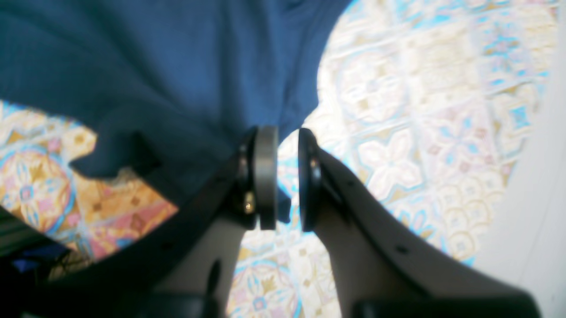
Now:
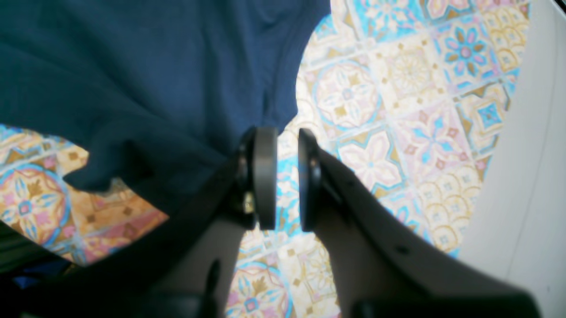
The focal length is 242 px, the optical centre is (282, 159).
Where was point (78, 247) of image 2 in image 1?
[83, 237]
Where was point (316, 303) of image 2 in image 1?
[326, 304]
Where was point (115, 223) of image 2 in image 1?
[122, 213]
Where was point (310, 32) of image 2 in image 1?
[338, 14]
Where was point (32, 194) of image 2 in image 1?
[34, 179]
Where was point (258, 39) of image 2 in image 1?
[281, 21]
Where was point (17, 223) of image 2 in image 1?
[17, 209]
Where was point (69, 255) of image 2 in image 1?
[73, 245]
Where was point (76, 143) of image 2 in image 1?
[83, 124]
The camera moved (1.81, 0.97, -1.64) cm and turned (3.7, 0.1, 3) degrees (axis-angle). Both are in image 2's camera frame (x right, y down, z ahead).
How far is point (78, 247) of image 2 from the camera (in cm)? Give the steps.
Same point in image 1: (83, 237)
Lens distortion: small
Without the rotation = (83, 237) rotated by (-3.7, -0.1, -3) degrees = (82, 265)
Disparity in y = 265 − 247 = 18 px
Pixels from centre = 265 − 159 = 106 px
Depth = (focal length × move down − pixels from centre × move ahead) ÷ disparity = (242 × 0.97 − 106 × (-1.64)) ÷ 18 = (234.74 − (-173.84)) ÷ 18 = 408.58 ÷ 18 = 22.7 cm
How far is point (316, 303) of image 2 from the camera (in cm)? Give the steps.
Same point in image 1: (326, 304)
Lens distortion: small
Without the rotation = (326, 304) rotated by (-3.7, -0.1, -3) degrees = (336, 323)
Disparity in x = 336 − 316 = 20 px
Pixels from centre = 336 − 282 = 54 px
Depth = (focal length × move right − pixels from centre × move ahead) ÷ disparity = (242 × 1.81 − 54 × (-1.64)) ÷ 20 = (438.02 − (-88.56)) ÷ 20 = 526.58 ÷ 20 = 26.3 cm
